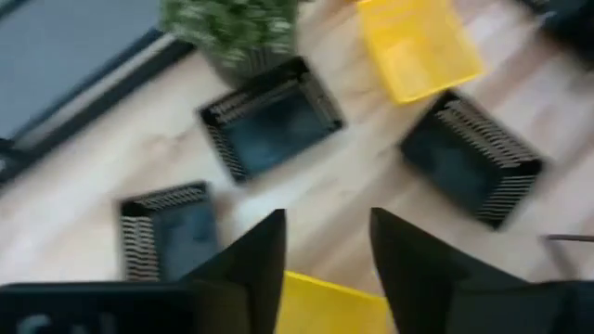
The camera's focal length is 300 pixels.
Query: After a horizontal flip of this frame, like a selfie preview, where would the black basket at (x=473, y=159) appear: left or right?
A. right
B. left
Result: B
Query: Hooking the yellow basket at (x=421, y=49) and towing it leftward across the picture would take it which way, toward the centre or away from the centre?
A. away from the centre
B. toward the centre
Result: B
